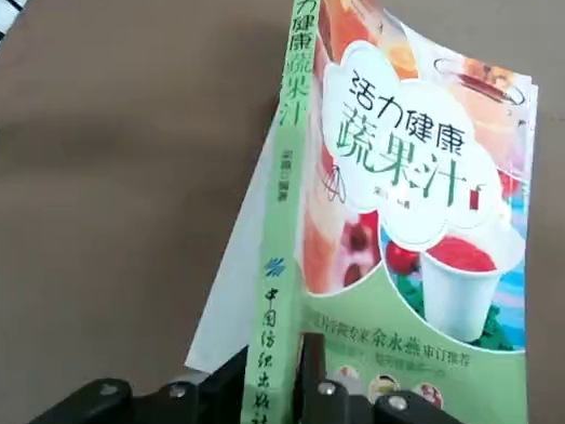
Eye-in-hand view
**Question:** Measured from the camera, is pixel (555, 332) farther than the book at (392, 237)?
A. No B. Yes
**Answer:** B

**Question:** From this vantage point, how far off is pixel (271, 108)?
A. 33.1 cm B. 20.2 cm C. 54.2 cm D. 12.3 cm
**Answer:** A

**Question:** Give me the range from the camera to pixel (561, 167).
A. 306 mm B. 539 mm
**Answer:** A

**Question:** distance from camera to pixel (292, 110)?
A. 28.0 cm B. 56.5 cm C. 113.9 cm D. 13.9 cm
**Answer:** D

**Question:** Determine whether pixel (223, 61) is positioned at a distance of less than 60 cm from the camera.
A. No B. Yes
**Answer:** B

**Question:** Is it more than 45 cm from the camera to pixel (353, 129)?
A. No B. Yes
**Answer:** A

